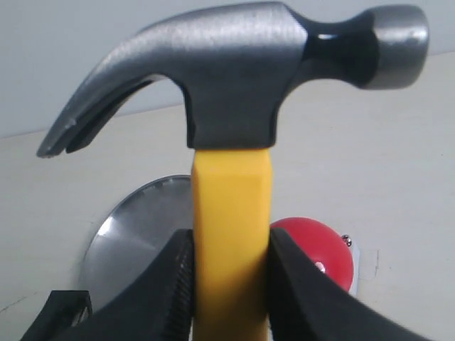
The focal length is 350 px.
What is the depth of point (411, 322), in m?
0.280
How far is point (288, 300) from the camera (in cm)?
8.2
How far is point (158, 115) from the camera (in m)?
0.657
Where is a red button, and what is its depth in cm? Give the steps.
Location: (320, 249)
Edge pixels: (293, 216), (358, 275)
Size in pixels = sqrt((358 - 293)^2 + (275 - 216)^2) = 88 px
Actual size ≈ 7.6 cm
Depth = focal length * actual size / size in pixels = 350 * 7.6 / 88 = 30.2 cm
